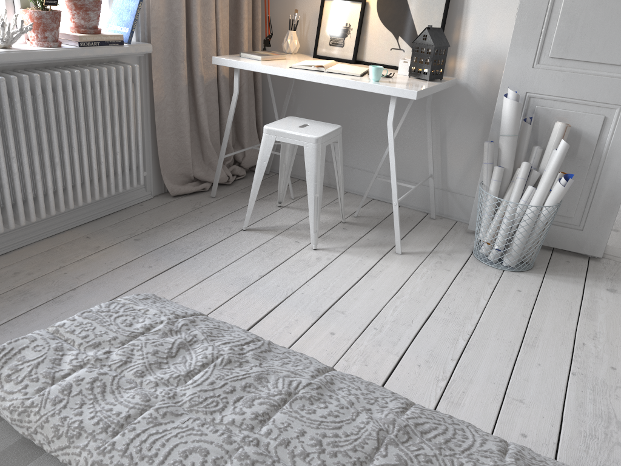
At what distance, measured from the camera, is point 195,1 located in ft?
8.77

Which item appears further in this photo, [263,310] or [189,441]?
[263,310]

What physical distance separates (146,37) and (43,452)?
92.7 inches

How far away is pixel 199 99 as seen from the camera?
2878mm

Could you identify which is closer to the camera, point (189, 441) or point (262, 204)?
point (189, 441)

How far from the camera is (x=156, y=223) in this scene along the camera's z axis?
2.68 m

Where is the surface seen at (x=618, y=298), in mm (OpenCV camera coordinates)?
(1370, 301, 2389)

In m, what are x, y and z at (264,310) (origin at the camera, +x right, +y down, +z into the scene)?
(-0.17, 0.30, 2.05)

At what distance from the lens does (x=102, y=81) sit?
7.81 feet

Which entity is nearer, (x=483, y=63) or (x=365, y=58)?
(x=483, y=63)

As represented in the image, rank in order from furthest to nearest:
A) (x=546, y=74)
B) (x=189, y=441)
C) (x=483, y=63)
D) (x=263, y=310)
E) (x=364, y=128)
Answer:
(x=364, y=128) > (x=483, y=63) > (x=546, y=74) > (x=263, y=310) > (x=189, y=441)

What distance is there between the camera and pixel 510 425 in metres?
1.60

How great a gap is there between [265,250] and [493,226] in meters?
1.09

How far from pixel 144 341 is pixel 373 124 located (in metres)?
2.50

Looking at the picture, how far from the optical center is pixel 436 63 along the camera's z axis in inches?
101

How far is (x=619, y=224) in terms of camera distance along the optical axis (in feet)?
10.7

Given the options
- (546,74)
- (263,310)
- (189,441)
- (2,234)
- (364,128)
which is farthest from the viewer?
(364,128)

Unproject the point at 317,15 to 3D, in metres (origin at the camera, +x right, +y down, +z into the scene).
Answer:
(0.04, -1.24, 3.09)

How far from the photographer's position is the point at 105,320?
0.90 meters

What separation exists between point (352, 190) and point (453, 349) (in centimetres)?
159

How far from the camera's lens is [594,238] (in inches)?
106

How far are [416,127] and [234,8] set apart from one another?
1227mm

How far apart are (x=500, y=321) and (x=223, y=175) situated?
1.77 m
